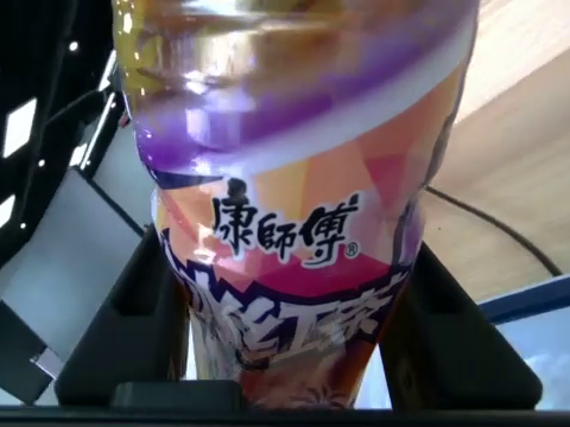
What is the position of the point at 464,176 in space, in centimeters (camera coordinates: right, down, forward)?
(18.4, -3.8, 42.0)

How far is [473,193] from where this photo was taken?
392 millimetres

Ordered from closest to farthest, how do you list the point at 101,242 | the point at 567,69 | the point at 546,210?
the point at 546,210
the point at 567,69
the point at 101,242

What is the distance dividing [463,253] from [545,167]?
0.310 ft

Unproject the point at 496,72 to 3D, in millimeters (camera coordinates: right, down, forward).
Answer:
(231, -154, 450)

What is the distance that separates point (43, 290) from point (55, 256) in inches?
5.02

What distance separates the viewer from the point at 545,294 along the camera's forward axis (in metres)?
0.186

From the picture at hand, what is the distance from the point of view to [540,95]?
0.407m

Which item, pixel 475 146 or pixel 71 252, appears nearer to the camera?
pixel 475 146

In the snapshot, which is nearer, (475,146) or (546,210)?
(546,210)

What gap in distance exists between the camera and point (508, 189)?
35.7cm

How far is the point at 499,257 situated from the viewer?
314mm

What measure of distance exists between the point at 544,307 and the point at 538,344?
0.019m

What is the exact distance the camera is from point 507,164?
1.253ft

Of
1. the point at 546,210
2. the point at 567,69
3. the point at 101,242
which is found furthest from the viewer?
the point at 101,242

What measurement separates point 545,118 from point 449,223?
128 millimetres

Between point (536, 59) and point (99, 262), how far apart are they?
29.63 inches

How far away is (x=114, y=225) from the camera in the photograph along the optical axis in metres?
0.681

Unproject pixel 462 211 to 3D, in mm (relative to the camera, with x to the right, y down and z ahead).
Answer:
(167, -1, 387)

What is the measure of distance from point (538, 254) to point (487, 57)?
26.0 cm

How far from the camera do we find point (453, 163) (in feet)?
1.486

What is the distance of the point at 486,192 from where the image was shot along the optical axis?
377 mm

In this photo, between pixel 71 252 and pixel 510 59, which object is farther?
pixel 71 252
